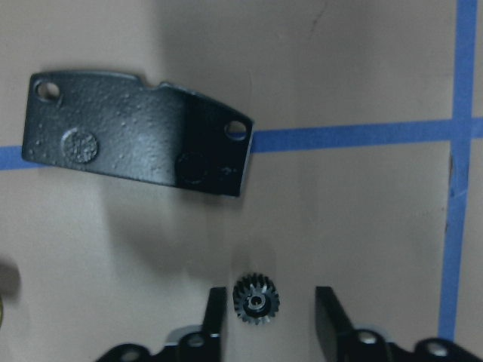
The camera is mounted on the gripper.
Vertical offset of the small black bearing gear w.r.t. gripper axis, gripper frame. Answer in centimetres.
I'd say 0.4 cm up.
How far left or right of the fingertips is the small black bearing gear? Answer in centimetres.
Best guess: 0.7 cm left.
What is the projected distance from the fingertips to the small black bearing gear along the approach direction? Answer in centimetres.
Around 0.6 cm forward.
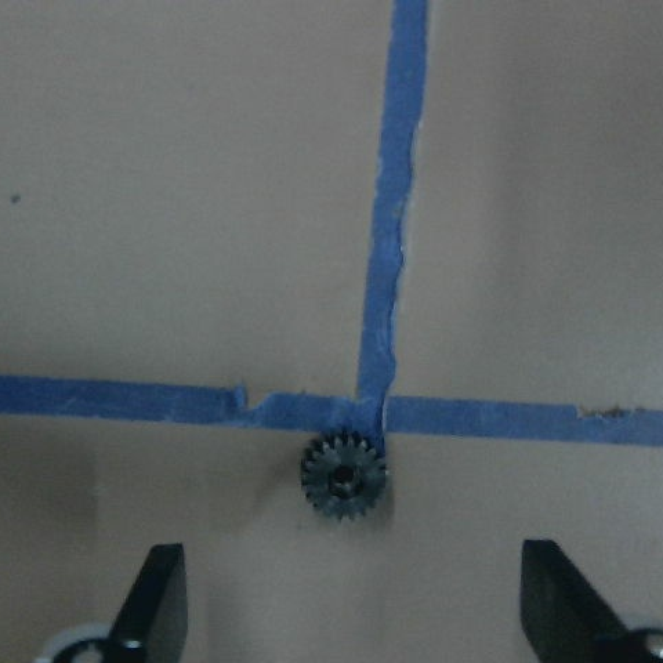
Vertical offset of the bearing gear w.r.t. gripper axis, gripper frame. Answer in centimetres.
I'd say 2.2 cm up.
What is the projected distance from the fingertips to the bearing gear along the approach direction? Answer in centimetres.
Around 0.7 cm forward.
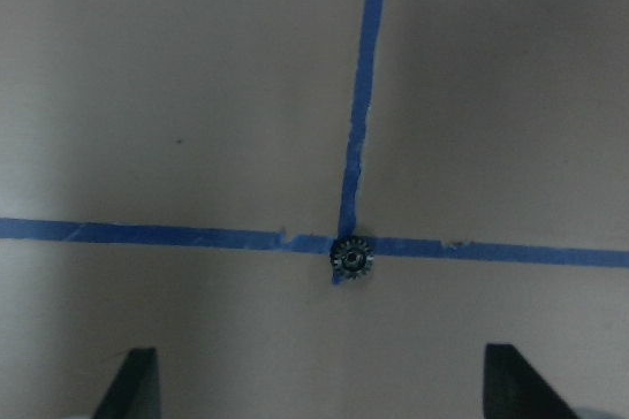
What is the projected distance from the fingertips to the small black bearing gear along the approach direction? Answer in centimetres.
Around 12.5 cm forward.
